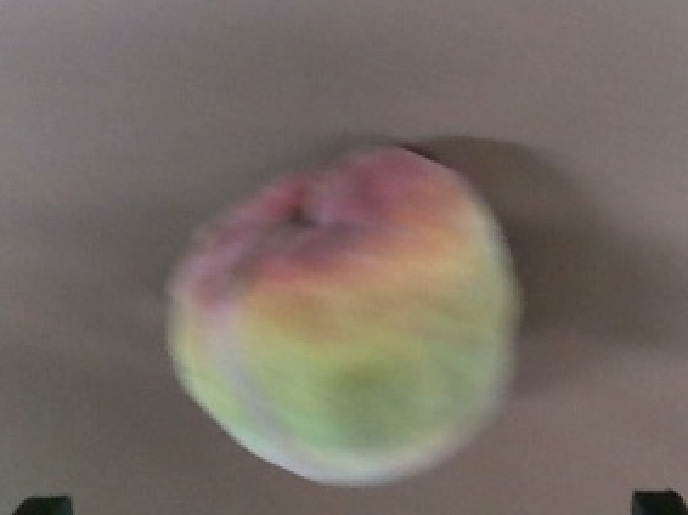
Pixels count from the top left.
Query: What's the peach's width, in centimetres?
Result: To fit around the peach, the fingers should spread 7.9 centimetres.
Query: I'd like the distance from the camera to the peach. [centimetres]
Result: The peach sits 18.8 centimetres from the camera.
